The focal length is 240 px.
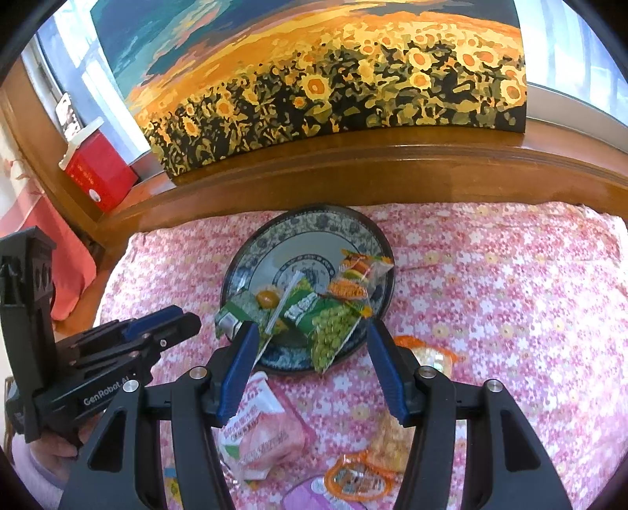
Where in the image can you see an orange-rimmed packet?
(356, 479)

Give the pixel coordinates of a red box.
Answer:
(102, 177)

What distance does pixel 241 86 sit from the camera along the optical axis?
0.20 meters

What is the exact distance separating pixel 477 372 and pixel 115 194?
693 mm

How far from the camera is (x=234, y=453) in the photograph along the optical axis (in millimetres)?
124

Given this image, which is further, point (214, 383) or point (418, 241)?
point (418, 241)

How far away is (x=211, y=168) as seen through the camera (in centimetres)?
28.5

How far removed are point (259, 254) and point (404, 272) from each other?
15.7 cm

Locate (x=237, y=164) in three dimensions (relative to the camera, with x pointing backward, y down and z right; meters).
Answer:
(-0.263, -0.119, -0.093)

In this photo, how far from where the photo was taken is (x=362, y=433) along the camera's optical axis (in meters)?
0.14

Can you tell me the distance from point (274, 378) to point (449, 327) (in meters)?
0.15

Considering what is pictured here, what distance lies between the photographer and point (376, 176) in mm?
214

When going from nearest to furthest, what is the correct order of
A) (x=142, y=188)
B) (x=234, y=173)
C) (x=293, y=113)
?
(x=293, y=113)
(x=234, y=173)
(x=142, y=188)

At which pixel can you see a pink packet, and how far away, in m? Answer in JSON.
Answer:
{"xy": [263, 428], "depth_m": 0.134}

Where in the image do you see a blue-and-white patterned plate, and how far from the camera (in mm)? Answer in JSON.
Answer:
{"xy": [306, 220], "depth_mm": 265}

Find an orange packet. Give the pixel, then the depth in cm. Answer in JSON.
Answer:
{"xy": [356, 275], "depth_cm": 18.7}

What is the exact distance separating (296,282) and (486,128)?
245 mm

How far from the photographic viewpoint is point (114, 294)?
322mm

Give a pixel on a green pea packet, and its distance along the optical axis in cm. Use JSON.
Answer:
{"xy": [333, 330], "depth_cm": 17.2}

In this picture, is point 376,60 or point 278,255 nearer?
point 376,60

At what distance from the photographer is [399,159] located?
0.19 meters

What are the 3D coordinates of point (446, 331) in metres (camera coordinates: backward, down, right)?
(-0.163, 0.054, 0.103)

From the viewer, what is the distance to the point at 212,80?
195 mm
